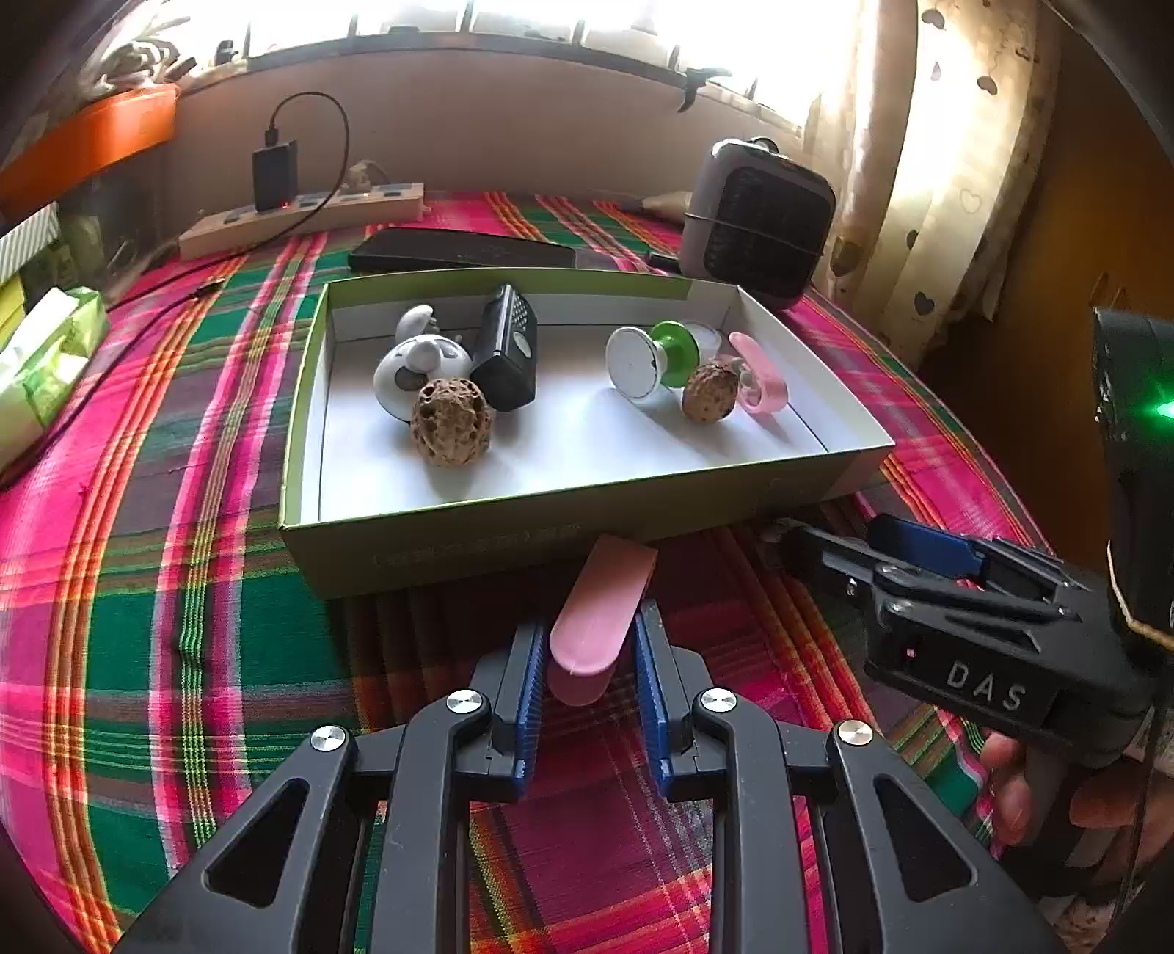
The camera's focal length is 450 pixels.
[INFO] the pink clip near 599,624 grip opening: 1.7 centimetres.
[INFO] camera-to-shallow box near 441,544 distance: 11.3 centimetres.
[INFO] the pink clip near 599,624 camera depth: 10.9 centimetres.
